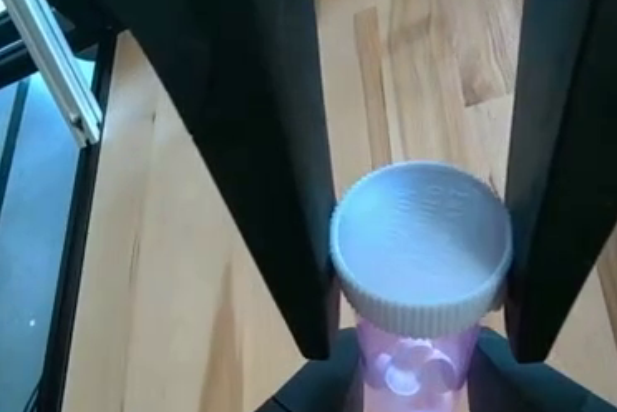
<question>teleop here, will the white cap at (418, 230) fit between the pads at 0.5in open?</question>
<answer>no</answer>
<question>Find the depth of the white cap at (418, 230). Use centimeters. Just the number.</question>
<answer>7.4</answer>
